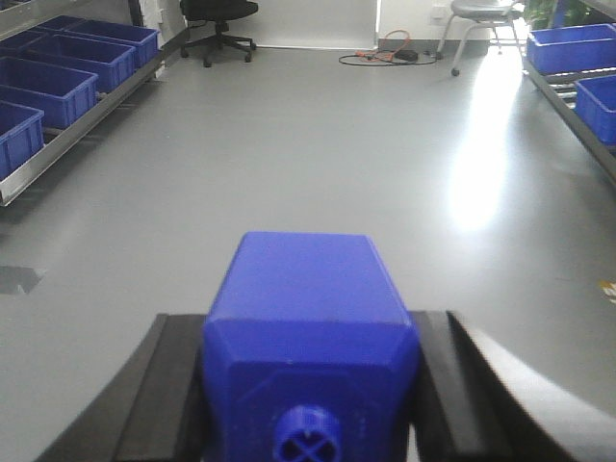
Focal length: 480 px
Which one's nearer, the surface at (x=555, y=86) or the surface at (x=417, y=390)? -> Looking at the surface at (x=555, y=86) and the surface at (x=417, y=390), what sits nearer the lens is the surface at (x=417, y=390).
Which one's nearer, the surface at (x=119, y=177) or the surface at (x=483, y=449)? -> Looking at the surface at (x=119, y=177) and the surface at (x=483, y=449), what sits nearer the lens is the surface at (x=483, y=449).
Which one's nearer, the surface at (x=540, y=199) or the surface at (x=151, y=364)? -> Looking at the surface at (x=540, y=199) and the surface at (x=151, y=364), what sits nearer the lens is the surface at (x=151, y=364).
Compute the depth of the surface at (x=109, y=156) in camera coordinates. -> The picture puts the surface at (x=109, y=156) at a depth of 2.44 meters.
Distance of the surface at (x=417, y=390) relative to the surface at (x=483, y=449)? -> The Euclidean distance from the surface at (x=483, y=449) to the surface at (x=417, y=390) measures 0.02 meters.
